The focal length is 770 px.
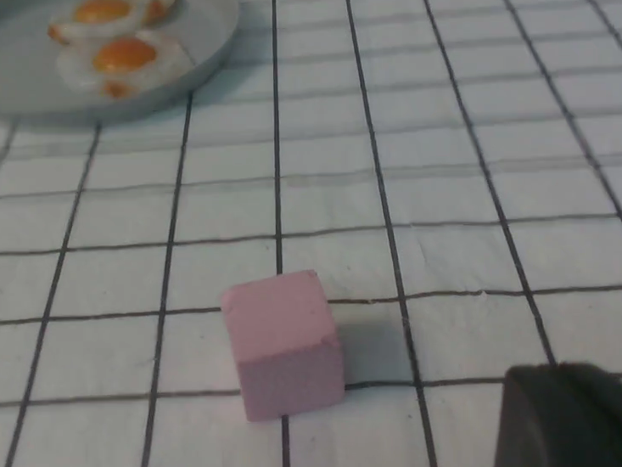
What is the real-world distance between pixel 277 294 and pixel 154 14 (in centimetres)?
29.4

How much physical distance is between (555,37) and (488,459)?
27.8 cm

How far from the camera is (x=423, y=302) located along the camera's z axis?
11.77 inches

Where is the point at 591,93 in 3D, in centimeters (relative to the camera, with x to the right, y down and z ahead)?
(13.9, -7.0, 39.9)

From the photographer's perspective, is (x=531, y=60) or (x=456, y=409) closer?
(x=456, y=409)

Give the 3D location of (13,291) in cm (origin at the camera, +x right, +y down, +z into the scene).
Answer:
(-12.5, 2.5, 31.6)

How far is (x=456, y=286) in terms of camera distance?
304 millimetres

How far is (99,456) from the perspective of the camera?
0.254 m

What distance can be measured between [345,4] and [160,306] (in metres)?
0.273

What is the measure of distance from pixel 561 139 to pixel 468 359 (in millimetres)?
144

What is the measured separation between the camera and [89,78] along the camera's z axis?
43.7 centimetres

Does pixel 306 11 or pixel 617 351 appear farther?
pixel 306 11

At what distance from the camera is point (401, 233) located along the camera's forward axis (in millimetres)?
329

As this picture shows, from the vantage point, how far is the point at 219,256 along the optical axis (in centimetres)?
32.6

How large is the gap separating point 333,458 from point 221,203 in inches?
5.66

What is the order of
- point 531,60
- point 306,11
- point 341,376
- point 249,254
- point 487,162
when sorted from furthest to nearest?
point 306,11, point 531,60, point 487,162, point 249,254, point 341,376

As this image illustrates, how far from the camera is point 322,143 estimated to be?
0.384 meters

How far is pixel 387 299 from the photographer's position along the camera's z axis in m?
0.302

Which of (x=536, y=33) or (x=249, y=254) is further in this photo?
(x=536, y=33)

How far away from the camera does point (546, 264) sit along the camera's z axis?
1.020 feet

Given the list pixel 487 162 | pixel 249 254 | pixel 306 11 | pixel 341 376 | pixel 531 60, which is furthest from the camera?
pixel 306 11

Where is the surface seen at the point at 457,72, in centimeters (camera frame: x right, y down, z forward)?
(7.9, -8.7, 42.5)
